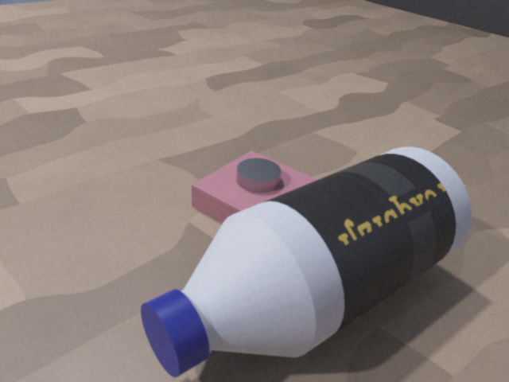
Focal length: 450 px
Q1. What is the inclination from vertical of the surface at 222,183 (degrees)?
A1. 90

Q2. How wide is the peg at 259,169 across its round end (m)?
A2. 0.029

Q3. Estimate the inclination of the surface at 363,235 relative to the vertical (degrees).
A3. 51

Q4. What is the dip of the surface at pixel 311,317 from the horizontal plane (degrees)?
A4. 75

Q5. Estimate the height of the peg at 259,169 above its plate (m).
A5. 0.009

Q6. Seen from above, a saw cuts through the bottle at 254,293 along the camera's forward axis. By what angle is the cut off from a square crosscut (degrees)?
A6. 38

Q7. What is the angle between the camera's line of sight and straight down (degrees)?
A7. 56

